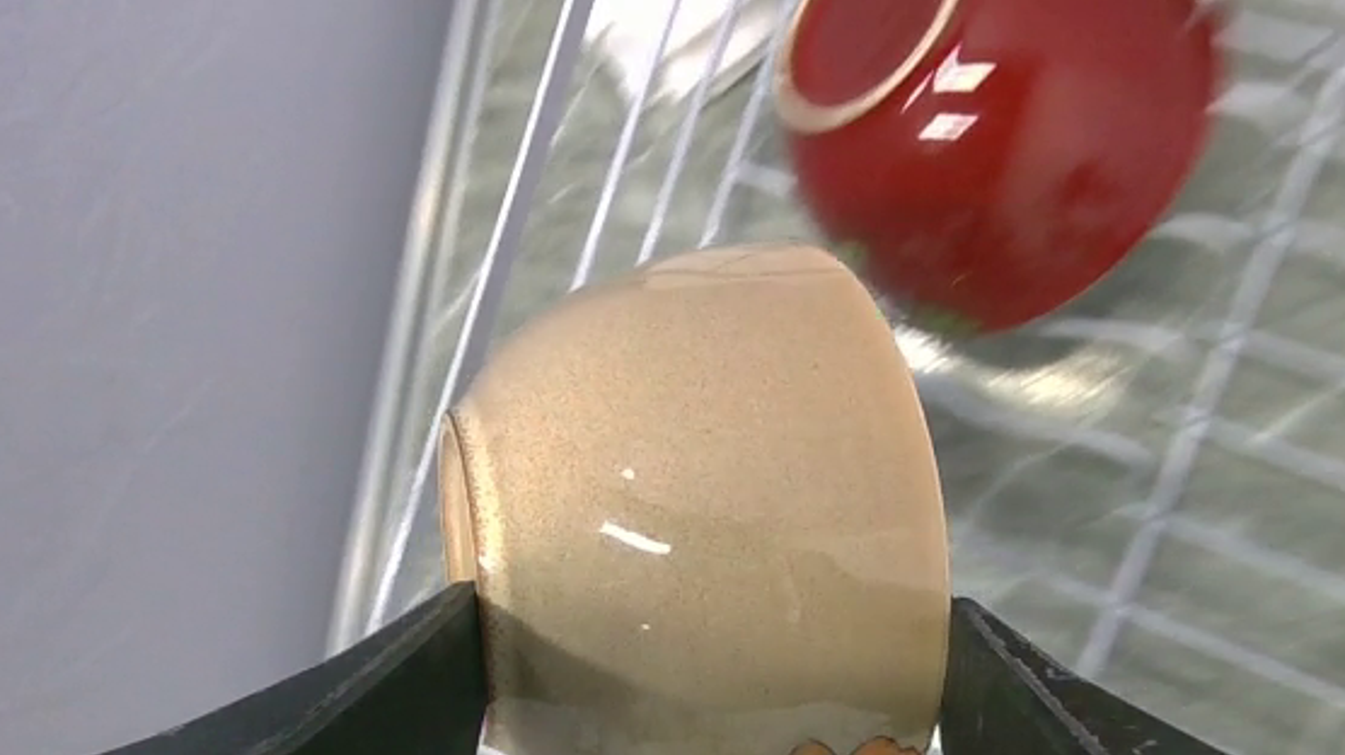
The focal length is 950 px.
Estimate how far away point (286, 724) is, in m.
0.090
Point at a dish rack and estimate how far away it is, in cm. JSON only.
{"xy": [1239, 480], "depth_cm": 30.2}
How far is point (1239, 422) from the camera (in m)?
0.301
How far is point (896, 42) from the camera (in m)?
0.214
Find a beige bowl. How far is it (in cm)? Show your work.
Pixel: (693, 499)
Edge pixels: (466, 580), (941, 521)
Size in pixels = sqrt((941 - 466)^2 + (580 - 521)^2) = 479 px
Physical size: about 7.2 cm
Distance = focal length * physical size / size in pixels = 950 * 7.2 / 479 = 14.3 cm
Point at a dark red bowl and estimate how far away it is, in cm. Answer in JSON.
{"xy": [997, 76], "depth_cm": 20.7}
